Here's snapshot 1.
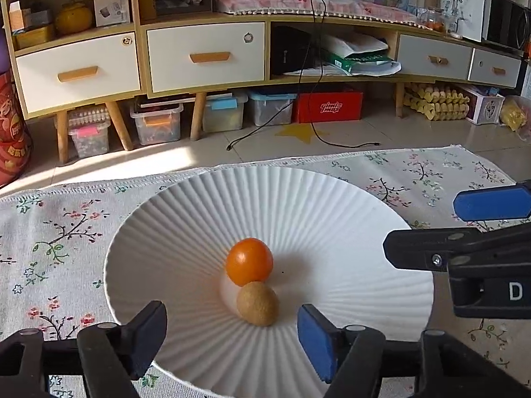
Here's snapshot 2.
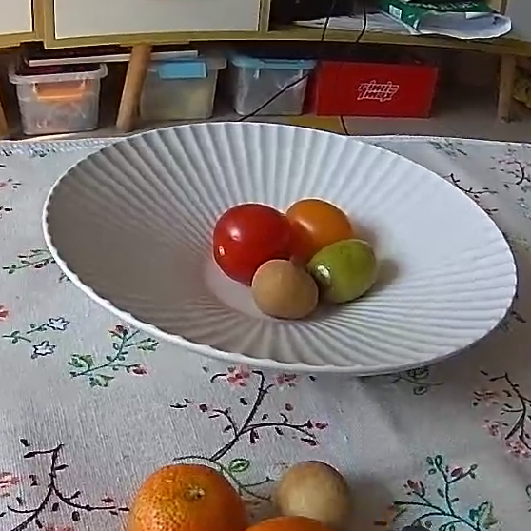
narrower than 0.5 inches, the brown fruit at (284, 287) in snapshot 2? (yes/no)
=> No.
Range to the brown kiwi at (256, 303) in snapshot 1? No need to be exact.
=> About 8 inches.
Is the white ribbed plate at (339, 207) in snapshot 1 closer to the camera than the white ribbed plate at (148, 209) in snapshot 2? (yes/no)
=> Yes.
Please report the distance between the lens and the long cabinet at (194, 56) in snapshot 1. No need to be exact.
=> About 39 inches.
